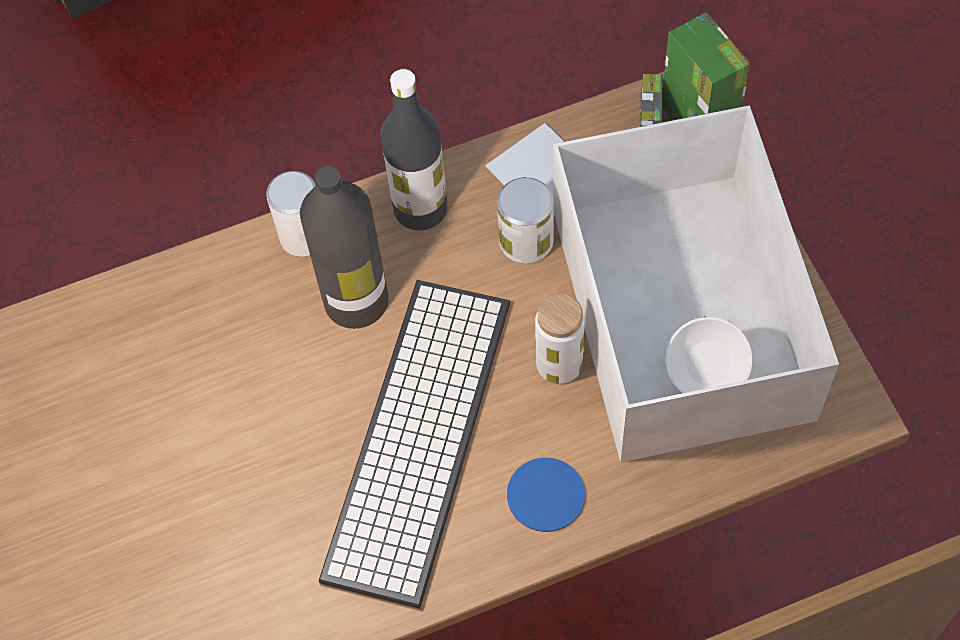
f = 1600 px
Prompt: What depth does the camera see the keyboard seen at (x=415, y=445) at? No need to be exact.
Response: Maybe 2.0 m.

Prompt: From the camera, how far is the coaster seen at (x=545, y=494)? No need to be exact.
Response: Depth: 2.0 m.

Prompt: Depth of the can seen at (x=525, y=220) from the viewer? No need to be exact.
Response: About 2.1 m from the camera.

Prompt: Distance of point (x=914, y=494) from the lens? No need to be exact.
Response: 2.9 m or so.

